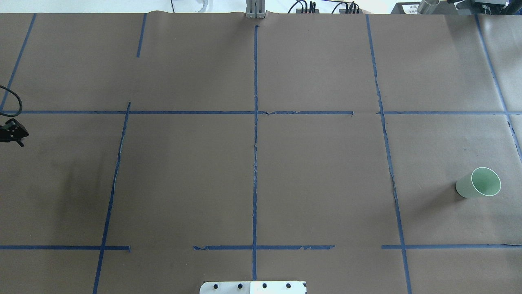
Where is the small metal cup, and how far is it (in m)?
(425, 7), 1.074 m
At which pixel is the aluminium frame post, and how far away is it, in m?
(255, 9), 0.990 m
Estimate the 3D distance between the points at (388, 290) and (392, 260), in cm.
7.3
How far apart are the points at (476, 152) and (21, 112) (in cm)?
141.7
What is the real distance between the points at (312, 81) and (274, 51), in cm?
17.5
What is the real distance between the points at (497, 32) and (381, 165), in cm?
71.0
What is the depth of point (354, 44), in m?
0.993
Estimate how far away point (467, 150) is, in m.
0.856
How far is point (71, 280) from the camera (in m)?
0.721
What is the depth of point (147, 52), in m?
0.972
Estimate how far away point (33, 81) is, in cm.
93.0
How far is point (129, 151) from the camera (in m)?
0.852
